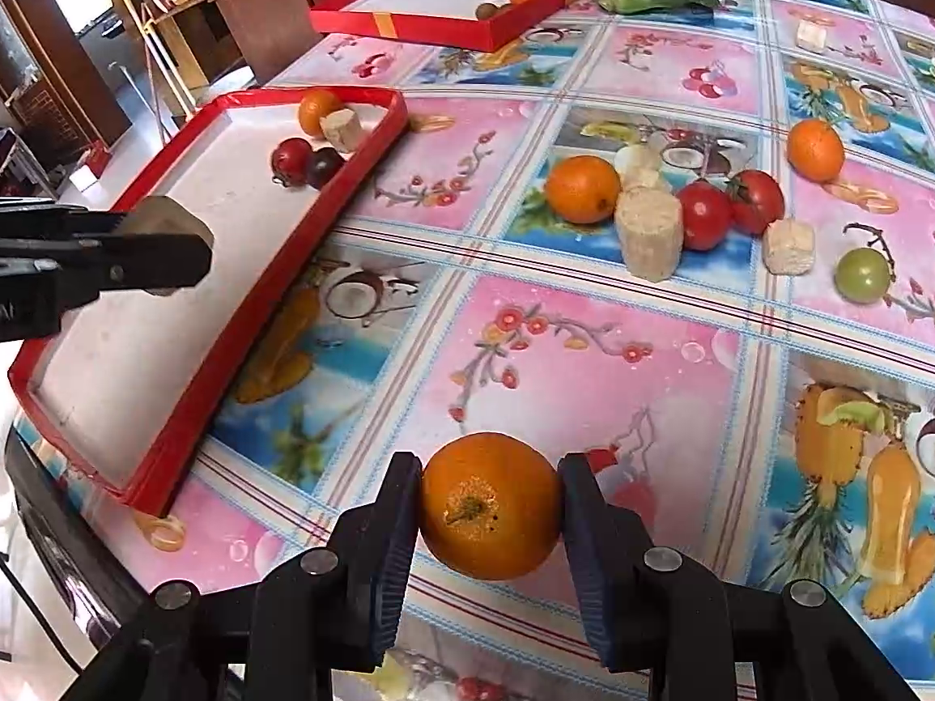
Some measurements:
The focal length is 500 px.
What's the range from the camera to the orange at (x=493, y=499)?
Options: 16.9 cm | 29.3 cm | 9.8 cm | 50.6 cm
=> 9.8 cm
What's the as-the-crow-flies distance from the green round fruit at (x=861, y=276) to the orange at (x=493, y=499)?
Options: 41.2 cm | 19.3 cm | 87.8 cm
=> 19.3 cm
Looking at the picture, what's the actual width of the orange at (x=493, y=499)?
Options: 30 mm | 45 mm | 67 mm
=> 30 mm
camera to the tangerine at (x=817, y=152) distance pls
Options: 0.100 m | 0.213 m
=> 0.213 m
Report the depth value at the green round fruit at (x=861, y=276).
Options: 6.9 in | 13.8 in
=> 6.9 in
